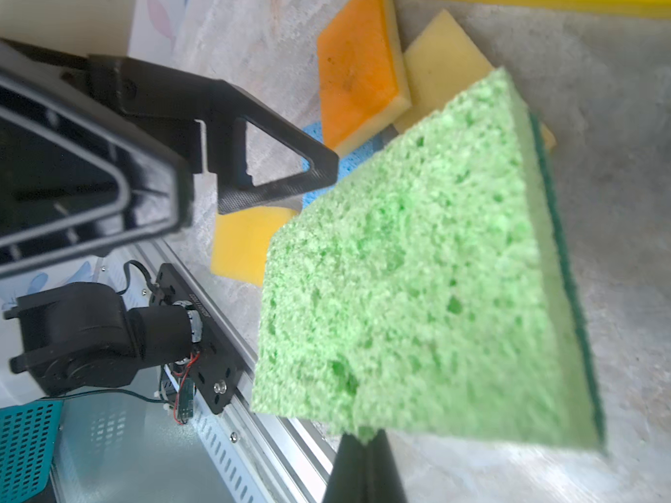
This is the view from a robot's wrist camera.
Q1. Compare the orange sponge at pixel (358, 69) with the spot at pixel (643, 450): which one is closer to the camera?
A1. the spot at pixel (643, 450)

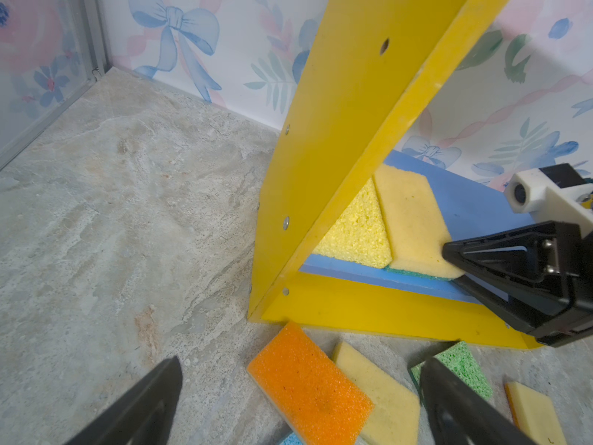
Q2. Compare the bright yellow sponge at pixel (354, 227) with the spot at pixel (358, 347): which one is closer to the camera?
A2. the bright yellow sponge at pixel (354, 227)

